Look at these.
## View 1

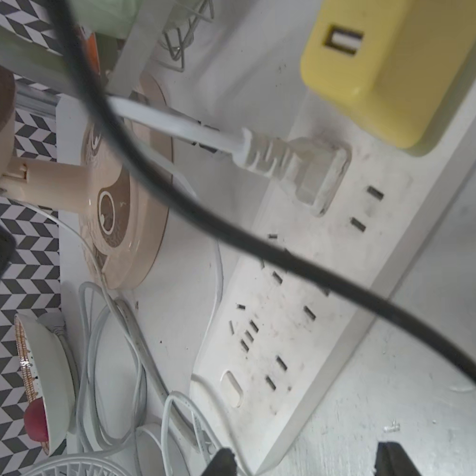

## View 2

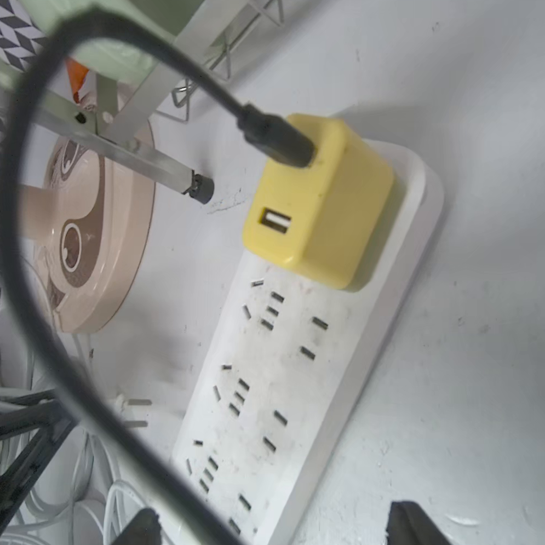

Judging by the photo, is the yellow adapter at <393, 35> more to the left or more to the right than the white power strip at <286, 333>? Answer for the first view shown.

Right.

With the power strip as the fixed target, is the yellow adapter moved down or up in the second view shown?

Down.

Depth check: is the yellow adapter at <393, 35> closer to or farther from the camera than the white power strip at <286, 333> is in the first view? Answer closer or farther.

Closer.

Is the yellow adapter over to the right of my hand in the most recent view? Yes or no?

Yes.

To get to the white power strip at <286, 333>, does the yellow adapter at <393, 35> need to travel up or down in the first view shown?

Down.

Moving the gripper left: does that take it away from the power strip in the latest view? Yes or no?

Yes.

